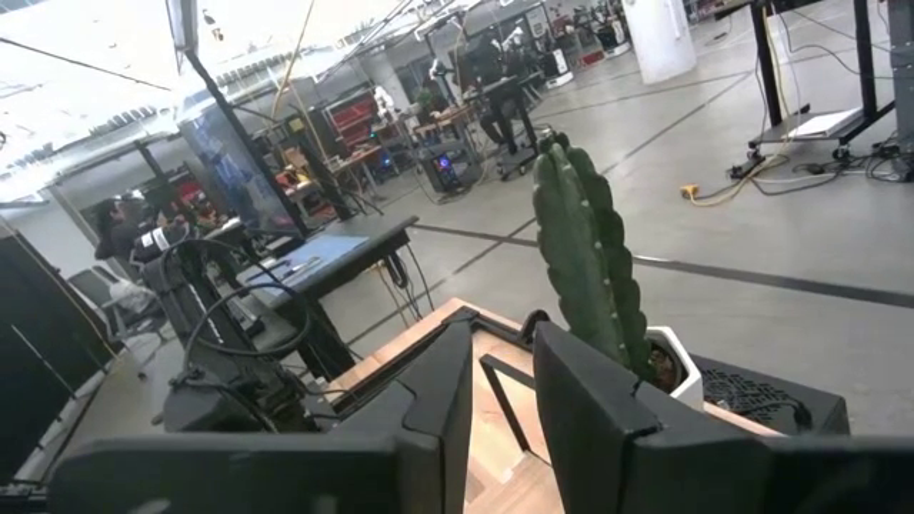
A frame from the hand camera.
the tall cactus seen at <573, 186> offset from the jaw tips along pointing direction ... 254 mm
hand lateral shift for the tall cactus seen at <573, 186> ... Right: 78 mm
